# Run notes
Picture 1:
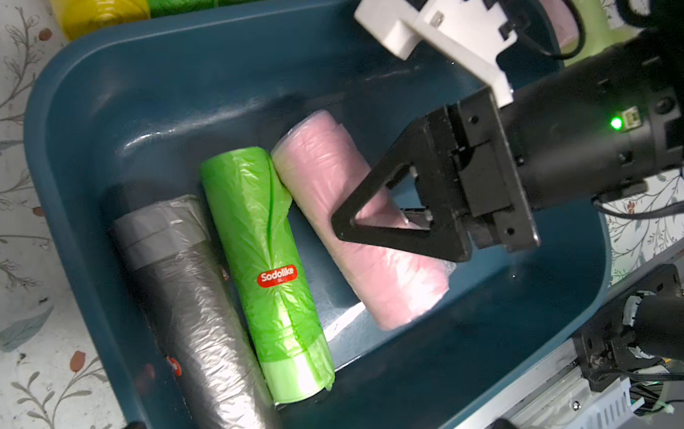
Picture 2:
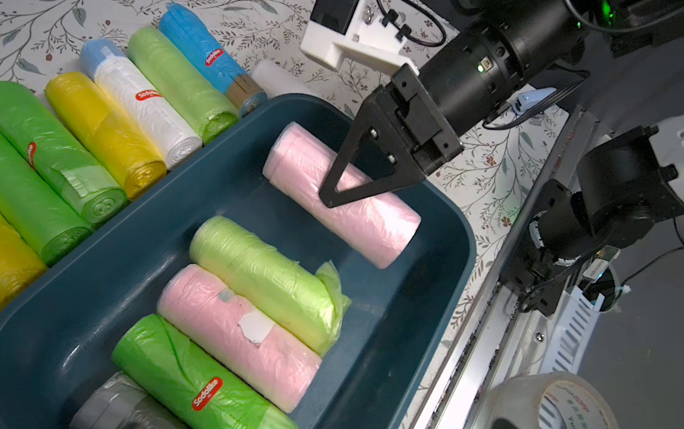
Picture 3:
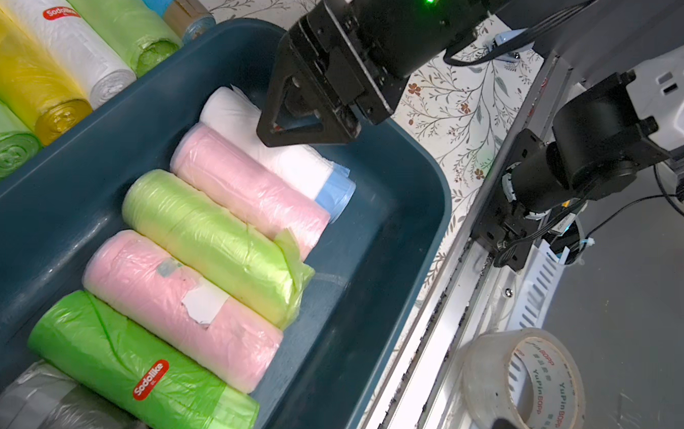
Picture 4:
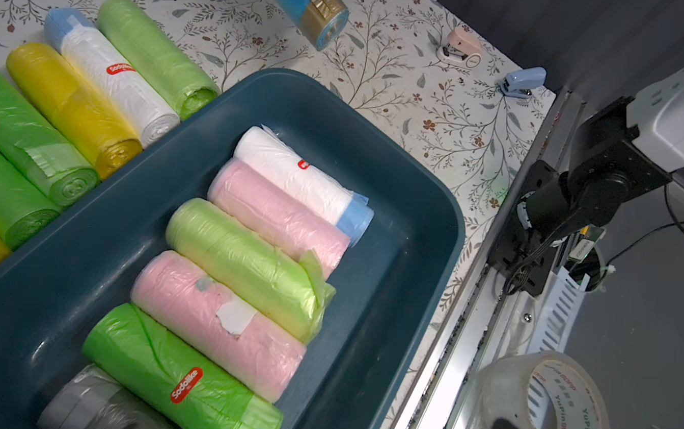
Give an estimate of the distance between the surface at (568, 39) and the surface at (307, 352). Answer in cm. 63.3 cm
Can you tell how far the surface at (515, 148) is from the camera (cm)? 52.9 cm
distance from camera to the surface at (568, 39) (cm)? 61.2 cm
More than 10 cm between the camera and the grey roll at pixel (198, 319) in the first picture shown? yes
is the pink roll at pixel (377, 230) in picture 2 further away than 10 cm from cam yes
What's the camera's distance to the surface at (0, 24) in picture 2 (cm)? 37.2 cm
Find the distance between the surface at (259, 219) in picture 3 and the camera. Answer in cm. 26.2 cm
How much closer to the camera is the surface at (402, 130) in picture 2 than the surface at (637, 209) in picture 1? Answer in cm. 20.8 cm
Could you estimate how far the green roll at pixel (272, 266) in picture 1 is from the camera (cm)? 19.5 cm
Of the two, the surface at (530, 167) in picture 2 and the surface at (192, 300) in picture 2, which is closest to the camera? the surface at (192, 300) in picture 2
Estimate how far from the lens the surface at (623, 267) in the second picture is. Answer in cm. 49.2 cm
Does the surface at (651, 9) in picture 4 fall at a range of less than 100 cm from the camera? yes
